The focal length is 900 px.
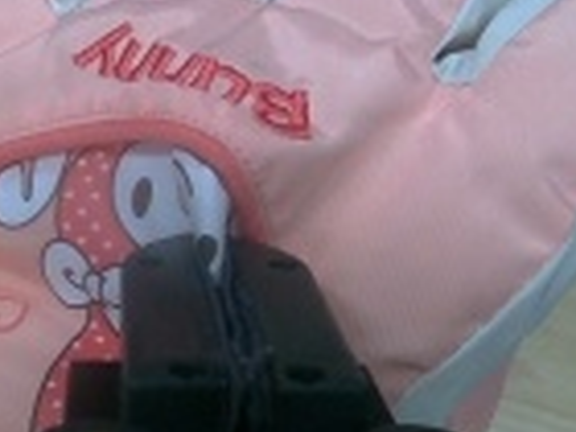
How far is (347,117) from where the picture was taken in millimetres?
134

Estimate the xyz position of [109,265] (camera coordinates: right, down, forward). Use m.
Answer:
(-0.026, 0.007, 0.126)

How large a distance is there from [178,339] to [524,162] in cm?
6.6

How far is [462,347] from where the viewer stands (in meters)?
0.131

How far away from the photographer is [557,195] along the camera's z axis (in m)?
0.132

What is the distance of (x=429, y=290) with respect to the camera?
0.130 m

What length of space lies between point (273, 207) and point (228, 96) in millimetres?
18

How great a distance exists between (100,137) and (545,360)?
0.680ft

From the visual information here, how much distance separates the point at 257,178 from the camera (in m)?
0.129

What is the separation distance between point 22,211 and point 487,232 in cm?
6.7

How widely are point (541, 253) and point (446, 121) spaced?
23 millimetres

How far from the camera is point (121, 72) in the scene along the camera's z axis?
0.457ft

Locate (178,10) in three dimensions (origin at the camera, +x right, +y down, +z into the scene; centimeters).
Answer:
(-1.8, -3.4, 14.9)

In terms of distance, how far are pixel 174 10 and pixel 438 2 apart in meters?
0.042

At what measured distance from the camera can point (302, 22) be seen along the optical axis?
0.147 m

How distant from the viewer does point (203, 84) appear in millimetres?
136

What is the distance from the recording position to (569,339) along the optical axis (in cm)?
30.7

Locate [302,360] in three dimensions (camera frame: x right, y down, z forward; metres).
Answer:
(0.001, 0.013, 0.082)
